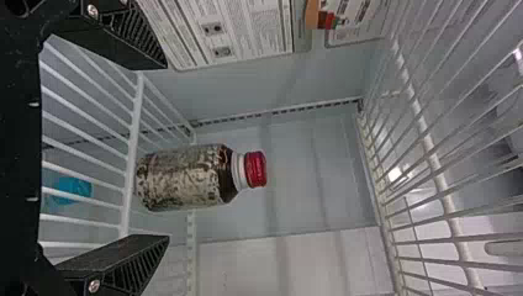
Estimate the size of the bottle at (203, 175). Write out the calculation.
Physical size ≈ 12.9 cm
Edge pixels: (136, 183), (266, 169)
Apparent size = √((266 − 136)² + (183 − 169)²) = 131 px
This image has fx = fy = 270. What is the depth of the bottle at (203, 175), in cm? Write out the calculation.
Distance = focal length × physical size / apparent size = 270 × 12.9 / 131 = 26.6 cm
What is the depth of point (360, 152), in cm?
42.1
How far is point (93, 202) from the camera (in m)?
0.22
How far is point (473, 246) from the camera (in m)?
0.34
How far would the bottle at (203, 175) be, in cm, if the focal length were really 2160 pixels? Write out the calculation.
Distance = focal length × physical size / apparent size = 2160 × 12.9 / 131 = 212.7 cm
